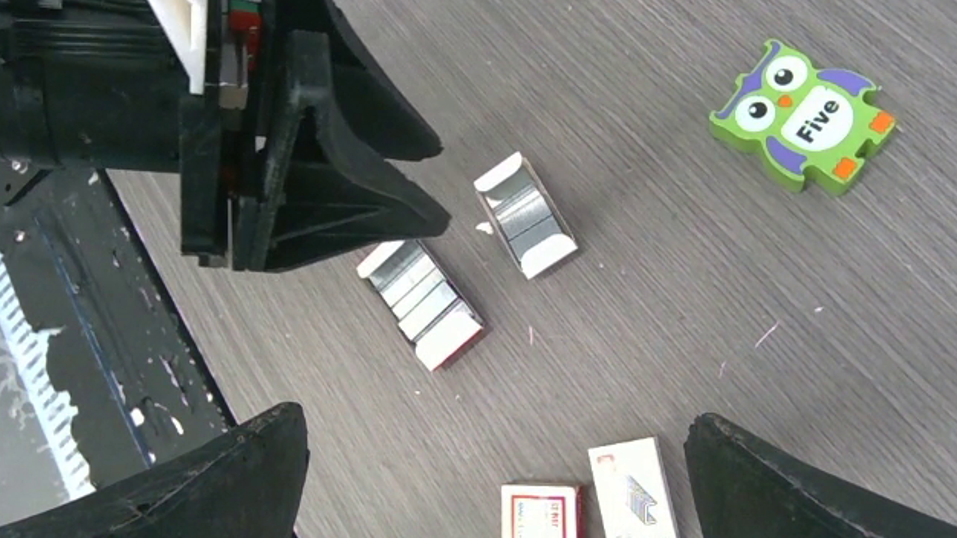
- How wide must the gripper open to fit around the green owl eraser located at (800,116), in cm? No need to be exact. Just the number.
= 7
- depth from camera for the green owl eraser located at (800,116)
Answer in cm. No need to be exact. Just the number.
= 30
